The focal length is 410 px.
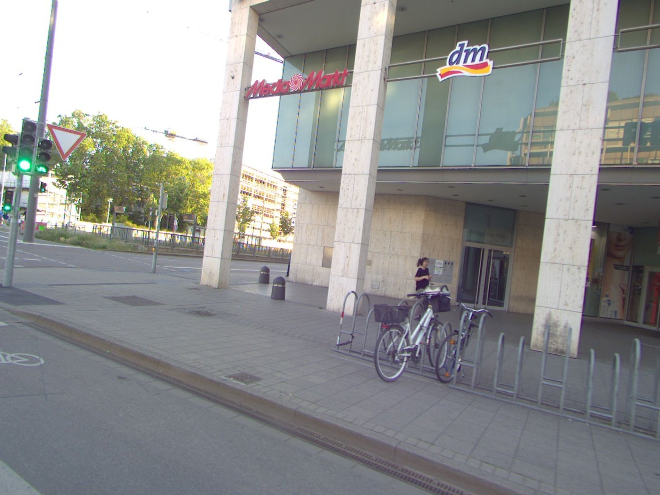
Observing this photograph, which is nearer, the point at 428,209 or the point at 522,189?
the point at 522,189

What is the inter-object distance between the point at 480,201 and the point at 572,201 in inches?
300

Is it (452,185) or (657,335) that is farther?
(657,335)

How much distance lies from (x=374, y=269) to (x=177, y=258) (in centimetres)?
1688

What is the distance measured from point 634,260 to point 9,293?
2254cm

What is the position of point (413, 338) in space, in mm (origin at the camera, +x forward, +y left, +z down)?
(5535, -1135, 1193)

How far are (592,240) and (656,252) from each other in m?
12.3

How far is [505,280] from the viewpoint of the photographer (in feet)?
67.9

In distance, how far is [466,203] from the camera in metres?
16.9

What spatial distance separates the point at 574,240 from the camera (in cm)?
862

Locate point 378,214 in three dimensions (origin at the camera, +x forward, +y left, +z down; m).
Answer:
(17.43, -2.05, -1.34)

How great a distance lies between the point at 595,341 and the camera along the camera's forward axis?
11.3 m

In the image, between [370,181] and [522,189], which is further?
[522,189]

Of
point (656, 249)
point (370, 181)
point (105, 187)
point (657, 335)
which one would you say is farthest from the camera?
point (105, 187)

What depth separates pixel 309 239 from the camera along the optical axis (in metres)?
18.8

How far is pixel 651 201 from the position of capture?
12842mm

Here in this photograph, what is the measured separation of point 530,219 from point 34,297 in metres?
17.3

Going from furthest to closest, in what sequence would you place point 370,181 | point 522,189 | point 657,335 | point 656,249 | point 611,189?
point 656,249, point 657,335, point 522,189, point 611,189, point 370,181

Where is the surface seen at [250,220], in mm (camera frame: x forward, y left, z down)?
(46753, 9168, -3057)

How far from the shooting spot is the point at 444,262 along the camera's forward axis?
54.8ft

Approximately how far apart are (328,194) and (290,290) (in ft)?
16.2

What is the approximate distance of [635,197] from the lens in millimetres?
12582

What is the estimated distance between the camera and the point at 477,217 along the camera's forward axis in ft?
68.5
